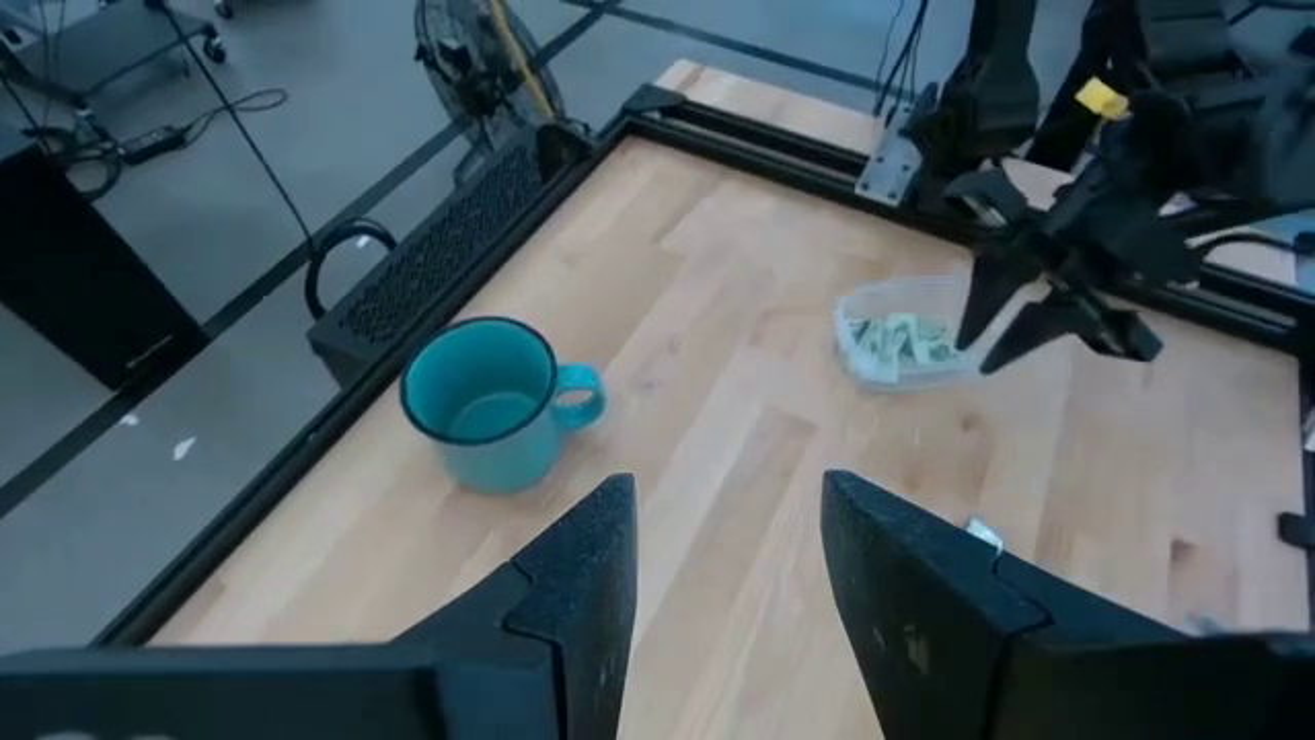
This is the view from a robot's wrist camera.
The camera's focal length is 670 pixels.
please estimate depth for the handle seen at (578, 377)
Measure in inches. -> 19.8 in.
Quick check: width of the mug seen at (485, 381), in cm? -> 12.9 cm.
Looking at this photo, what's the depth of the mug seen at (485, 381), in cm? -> 53.4 cm.
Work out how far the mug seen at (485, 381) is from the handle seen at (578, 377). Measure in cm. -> 8.4 cm.
